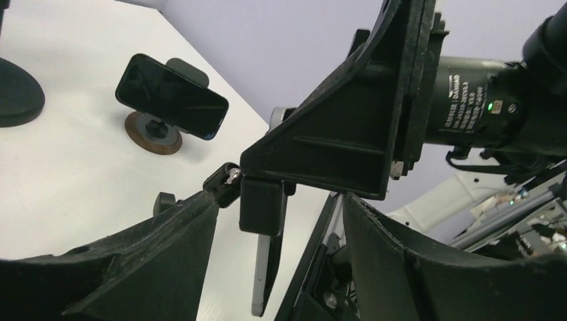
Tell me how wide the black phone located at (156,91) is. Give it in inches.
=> 2.8 inches.
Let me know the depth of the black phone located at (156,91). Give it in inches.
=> 16.1 inches.
